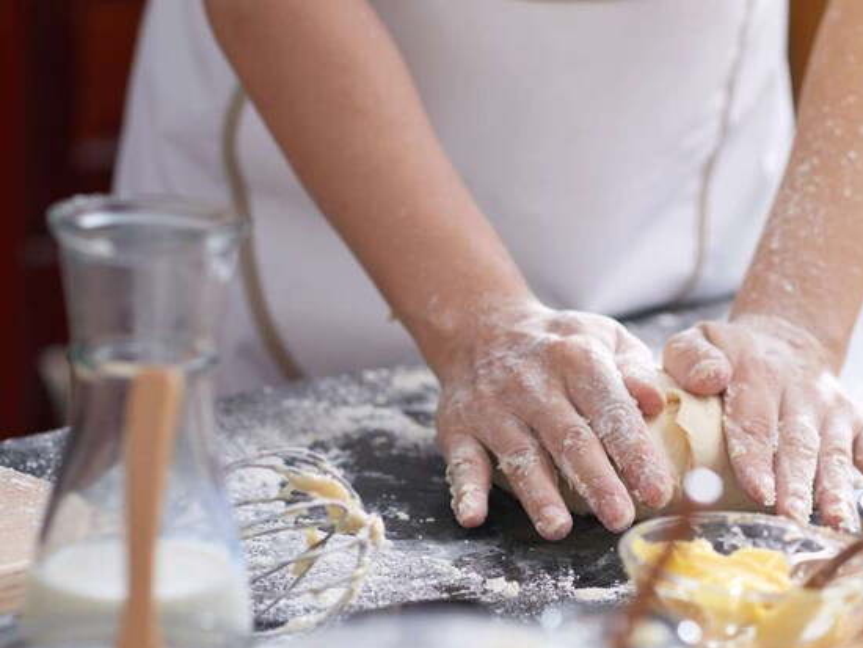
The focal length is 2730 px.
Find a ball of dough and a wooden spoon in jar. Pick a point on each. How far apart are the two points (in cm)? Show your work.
Ball of dough: at (680, 451), depth ≈ 134.2 cm
Wooden spoon in jar: at (142, 543), depth ≈ 86.4 cm
Gap in the image plane ≈ 15.3 cm
Depth gap = 134.2 - 86.4 = 47.8 cm
Total distance = sqrt(gap in the image plane^2 + depth gap^2) = sqrt(15.3^2 + 47.8^2) = 50.2 cm
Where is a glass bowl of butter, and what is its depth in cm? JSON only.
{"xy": [763, 586], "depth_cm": 106.8}
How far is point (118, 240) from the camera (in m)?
0.90
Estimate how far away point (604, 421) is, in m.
1.32
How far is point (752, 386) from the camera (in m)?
1.38
